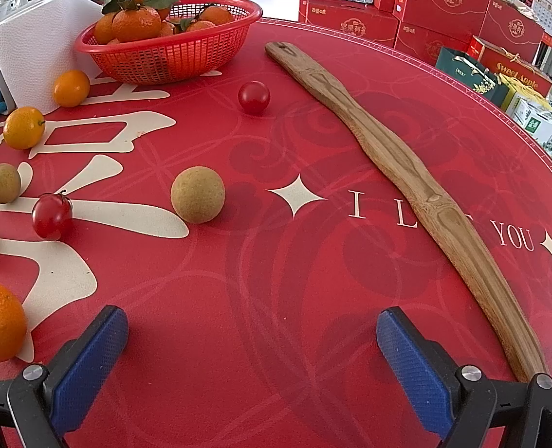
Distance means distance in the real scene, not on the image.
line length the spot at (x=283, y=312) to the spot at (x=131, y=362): 6 cm.
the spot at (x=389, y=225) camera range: 15 cm.
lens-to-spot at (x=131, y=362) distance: 10 cm.
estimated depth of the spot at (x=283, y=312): 12 cm.
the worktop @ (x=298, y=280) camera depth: 13 cm.
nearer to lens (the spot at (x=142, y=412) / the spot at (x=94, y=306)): The spot at (x=142, y=412).
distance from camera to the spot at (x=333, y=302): 12 cm.
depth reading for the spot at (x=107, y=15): 19 cm.
